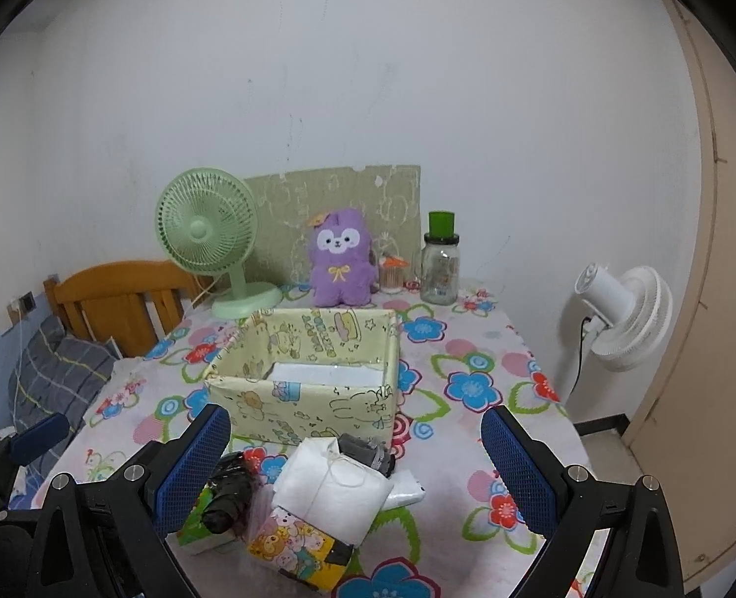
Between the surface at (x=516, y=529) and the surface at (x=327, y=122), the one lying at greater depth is the surface at (x=327, y=122).
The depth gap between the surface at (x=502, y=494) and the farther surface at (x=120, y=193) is 42 cm.
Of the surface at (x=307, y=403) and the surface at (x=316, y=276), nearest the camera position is the surface at (x=307, y=403).
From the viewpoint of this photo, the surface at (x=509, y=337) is 49 cm away.
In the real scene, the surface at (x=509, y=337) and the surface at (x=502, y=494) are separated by 31 cm, point to point.
